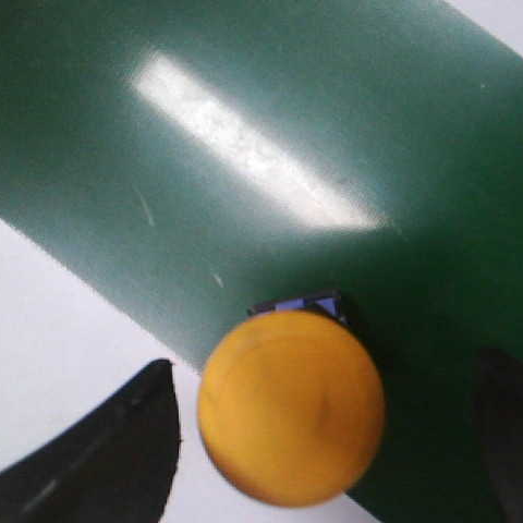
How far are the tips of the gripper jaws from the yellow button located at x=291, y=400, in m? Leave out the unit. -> 0.023
